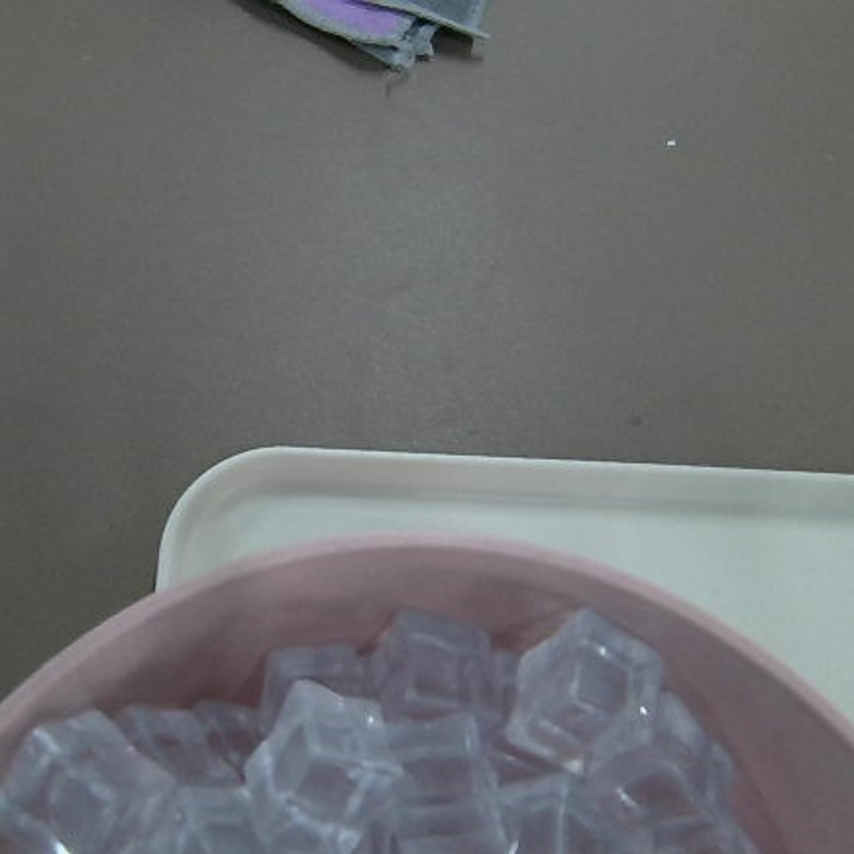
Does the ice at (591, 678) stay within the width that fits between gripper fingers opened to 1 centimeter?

no

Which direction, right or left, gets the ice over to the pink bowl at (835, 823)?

right

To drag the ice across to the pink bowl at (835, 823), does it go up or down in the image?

down

